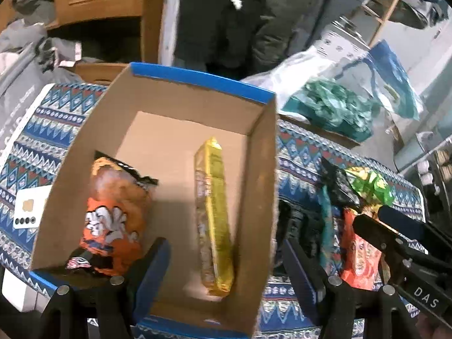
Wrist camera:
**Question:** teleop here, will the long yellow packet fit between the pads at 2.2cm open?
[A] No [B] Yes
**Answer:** [A]

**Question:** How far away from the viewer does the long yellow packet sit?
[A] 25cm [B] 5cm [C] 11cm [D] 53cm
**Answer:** [A]

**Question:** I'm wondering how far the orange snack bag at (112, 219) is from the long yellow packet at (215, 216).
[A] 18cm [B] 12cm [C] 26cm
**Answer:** [B]

